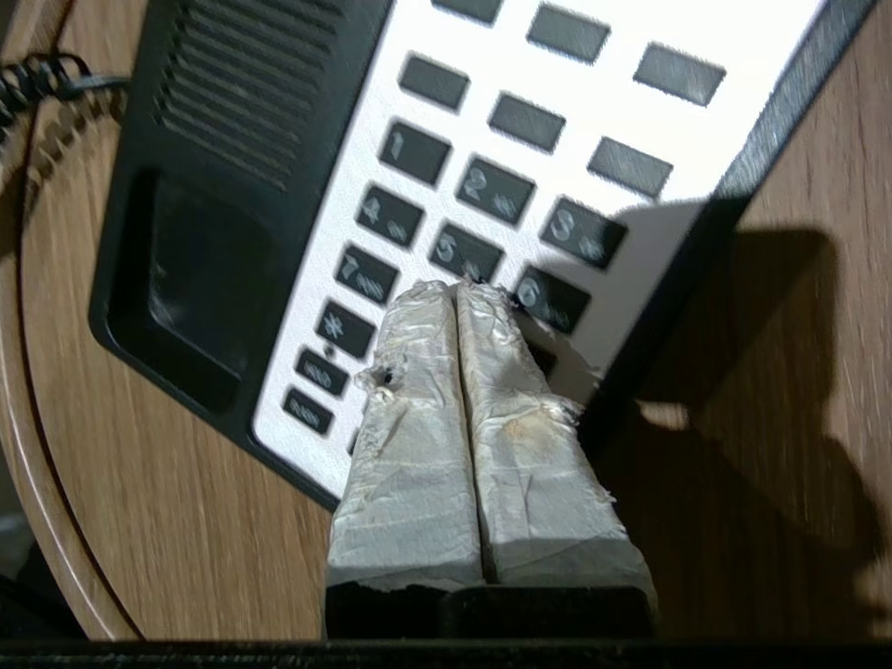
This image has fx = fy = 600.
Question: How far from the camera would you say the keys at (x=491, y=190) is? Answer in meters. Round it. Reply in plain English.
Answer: The estimated depth of the keys at (x=491, y=190) from the camera is 0.12 m.

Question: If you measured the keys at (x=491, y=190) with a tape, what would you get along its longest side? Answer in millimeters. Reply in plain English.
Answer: Along its longest axis, the keys at (x=491, y=190) measures 14 mm.

